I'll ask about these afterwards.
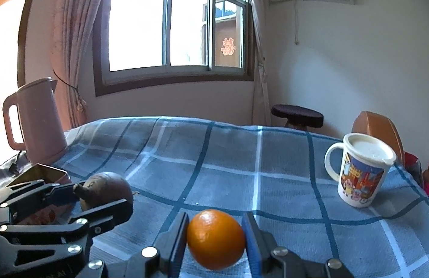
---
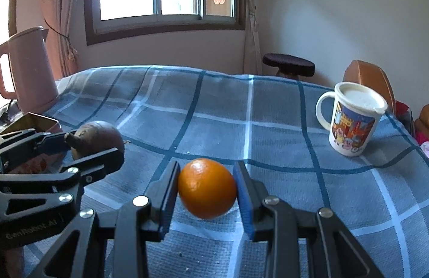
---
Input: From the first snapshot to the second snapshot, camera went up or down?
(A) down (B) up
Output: (A)
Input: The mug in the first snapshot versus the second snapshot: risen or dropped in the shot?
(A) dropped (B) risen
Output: (A)
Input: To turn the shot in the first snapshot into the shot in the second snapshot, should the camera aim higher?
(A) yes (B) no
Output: (B)
